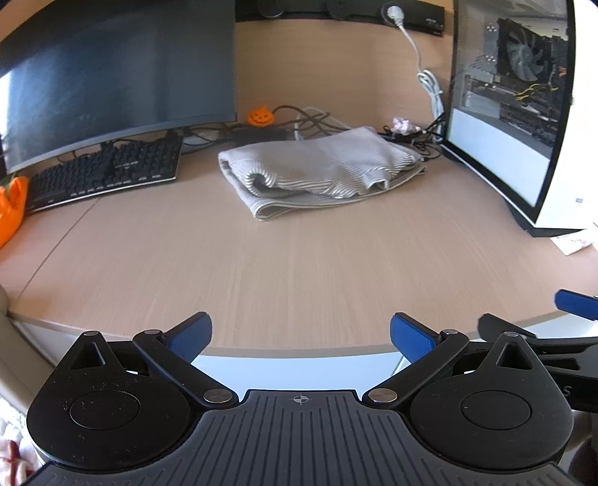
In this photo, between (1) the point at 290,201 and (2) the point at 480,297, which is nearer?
(2) the point at 480,297

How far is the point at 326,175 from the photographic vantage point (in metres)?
0.381

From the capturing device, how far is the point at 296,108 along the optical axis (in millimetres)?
541

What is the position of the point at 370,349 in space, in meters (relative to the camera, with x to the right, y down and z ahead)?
(0.057, 0.081, 0.207)

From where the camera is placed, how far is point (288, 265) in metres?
0.286

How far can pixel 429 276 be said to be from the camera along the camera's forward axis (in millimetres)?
270

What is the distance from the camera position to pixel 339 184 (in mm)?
372

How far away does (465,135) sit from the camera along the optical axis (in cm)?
48.9

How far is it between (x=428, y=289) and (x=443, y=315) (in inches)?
1.33

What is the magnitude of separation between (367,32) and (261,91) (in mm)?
289

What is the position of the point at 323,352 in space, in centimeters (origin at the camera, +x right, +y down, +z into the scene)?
(2.0, 8.2, 20.9)

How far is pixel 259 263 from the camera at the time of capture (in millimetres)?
289

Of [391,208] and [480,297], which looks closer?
[480,297]

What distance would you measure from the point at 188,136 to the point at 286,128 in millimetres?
230

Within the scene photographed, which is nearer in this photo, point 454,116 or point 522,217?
point 522,217

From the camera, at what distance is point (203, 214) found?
36.4 centimetres

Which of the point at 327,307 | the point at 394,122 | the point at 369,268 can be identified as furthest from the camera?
the point at 394,122

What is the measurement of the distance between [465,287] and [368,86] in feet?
1.722

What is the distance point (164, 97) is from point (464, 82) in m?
0.614

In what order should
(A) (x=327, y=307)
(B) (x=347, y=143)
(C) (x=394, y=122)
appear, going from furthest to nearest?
1. (C) (x=394, y=122)
2. (B) (x=347, y=143)
3. (A) (x=327, y=307)

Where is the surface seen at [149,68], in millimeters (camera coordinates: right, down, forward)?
(-270, -324, 378)

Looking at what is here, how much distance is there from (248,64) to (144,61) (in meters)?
0.248

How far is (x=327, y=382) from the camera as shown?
22.9 cm
